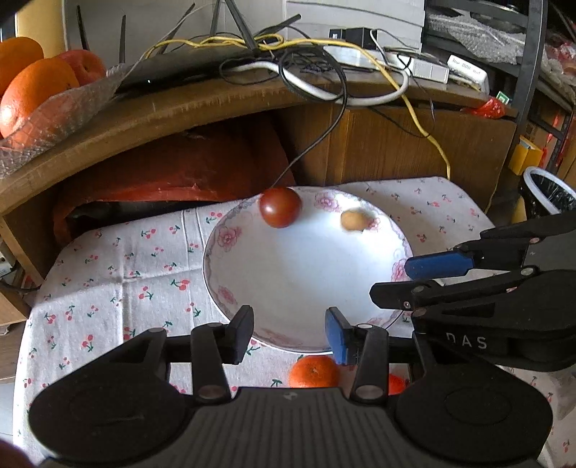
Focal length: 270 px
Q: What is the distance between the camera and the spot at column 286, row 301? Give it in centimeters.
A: 21.9cm
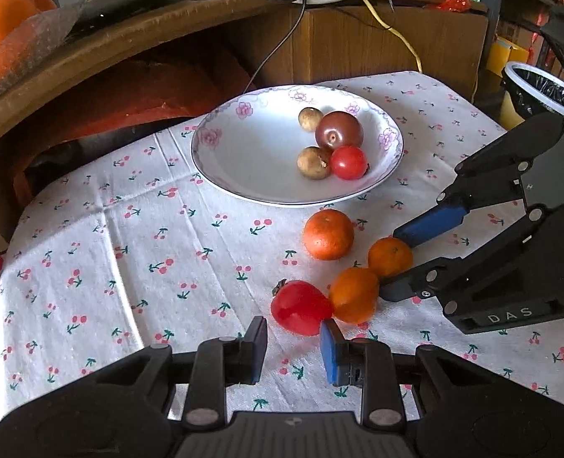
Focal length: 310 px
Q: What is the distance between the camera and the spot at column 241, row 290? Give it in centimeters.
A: 19.7cm
